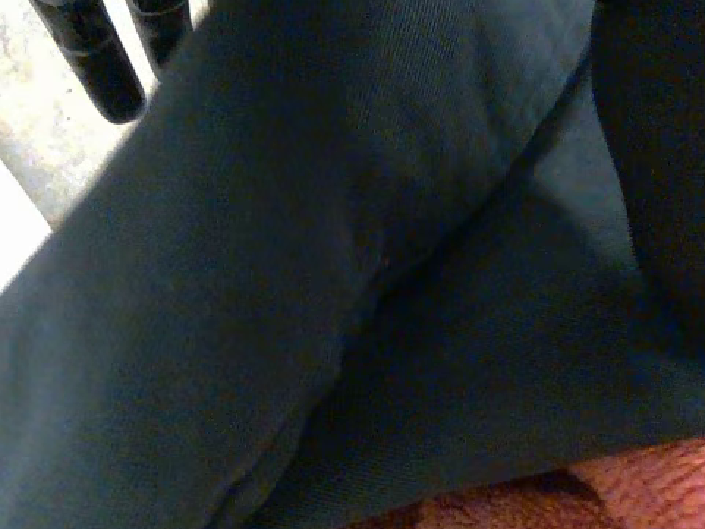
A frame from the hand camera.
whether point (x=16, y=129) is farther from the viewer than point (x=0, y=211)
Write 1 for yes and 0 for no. 1
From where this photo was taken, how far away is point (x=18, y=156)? 436 mm
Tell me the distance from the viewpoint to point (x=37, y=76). 430 mm
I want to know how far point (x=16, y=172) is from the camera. 437 mm
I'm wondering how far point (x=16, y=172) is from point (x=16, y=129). 32 mm
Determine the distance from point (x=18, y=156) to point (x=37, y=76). 62 mm
